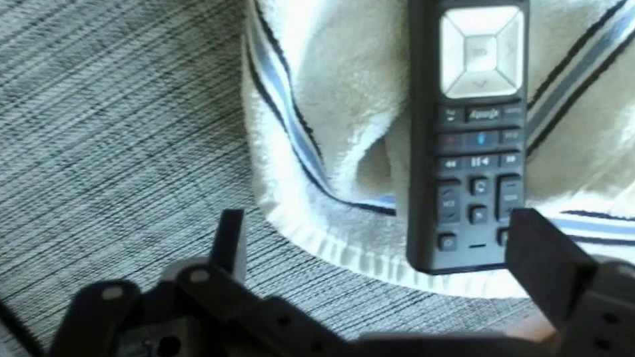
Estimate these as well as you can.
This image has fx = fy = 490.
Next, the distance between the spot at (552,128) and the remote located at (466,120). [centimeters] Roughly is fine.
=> 5
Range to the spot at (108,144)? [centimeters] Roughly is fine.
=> 24
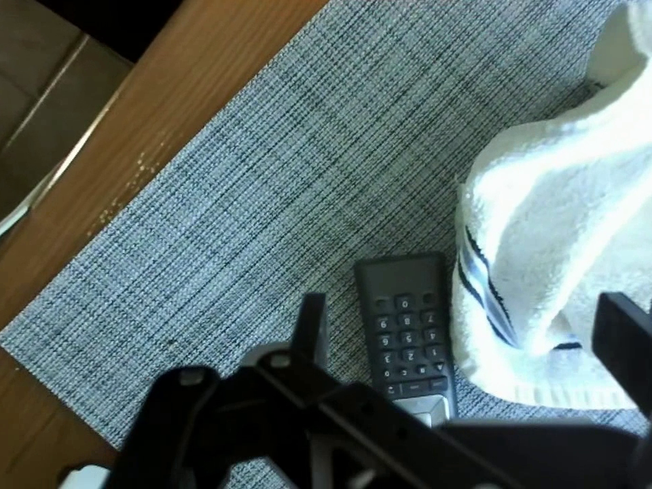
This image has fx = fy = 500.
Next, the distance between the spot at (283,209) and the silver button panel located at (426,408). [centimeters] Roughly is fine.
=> 14
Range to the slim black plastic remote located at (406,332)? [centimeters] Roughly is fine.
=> 27
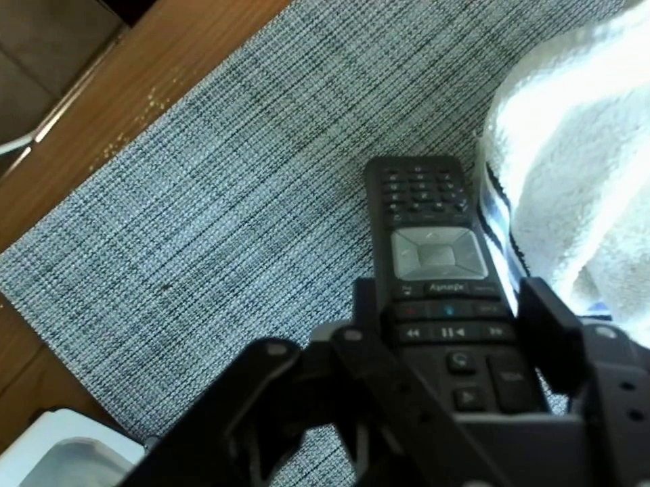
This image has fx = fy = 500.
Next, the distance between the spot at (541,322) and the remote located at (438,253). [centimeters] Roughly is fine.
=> 4
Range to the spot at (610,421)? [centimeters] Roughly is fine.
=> 8
